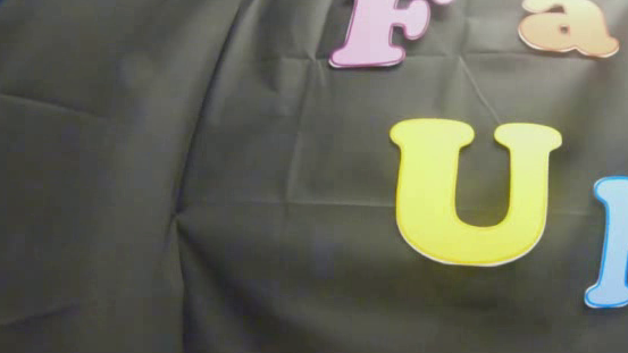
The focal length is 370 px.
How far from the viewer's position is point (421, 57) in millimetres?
788

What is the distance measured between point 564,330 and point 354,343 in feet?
1.430

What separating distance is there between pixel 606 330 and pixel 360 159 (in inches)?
26.22

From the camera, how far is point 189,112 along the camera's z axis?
34.64 inches

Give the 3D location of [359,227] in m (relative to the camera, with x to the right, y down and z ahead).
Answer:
(0.090, 0.115, 0.715)

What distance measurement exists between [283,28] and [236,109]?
292 millimetres

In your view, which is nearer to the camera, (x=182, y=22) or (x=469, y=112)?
(x=469, y=112)

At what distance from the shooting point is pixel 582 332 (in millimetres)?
503

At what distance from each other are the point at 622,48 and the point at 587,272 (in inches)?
25.71

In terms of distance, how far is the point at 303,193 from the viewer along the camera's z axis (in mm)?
779

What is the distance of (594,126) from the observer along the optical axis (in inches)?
23.78

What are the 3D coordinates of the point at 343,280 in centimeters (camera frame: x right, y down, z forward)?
(5.3, 23.5, 70.0)

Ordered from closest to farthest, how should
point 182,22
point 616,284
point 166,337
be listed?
point 616,284 < point 166,337 < point 182,22

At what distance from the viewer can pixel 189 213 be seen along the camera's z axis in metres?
0.843

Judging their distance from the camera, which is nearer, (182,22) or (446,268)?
(446,268)

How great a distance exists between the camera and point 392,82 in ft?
2.596

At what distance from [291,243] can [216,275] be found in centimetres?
21.0

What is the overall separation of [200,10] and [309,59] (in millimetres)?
423

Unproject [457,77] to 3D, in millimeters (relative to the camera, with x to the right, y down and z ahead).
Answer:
(298, -262, 746)

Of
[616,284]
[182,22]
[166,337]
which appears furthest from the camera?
[182,22]

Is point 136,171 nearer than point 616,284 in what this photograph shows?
No

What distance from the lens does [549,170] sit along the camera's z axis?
2.024 feet

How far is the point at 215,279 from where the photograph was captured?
800 mm
